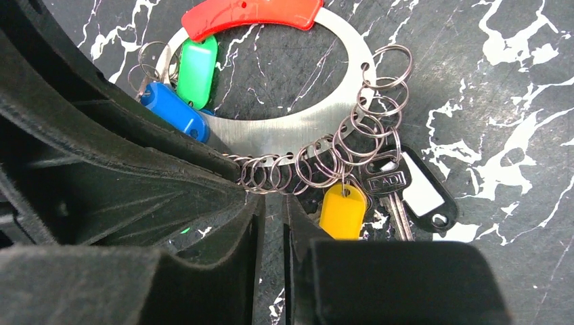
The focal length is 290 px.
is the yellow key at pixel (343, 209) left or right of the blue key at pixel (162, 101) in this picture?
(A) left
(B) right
(B)

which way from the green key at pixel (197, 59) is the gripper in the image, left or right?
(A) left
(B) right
(B)

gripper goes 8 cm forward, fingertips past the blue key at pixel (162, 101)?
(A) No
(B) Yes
(B)

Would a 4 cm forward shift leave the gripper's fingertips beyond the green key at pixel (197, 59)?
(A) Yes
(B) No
(B)

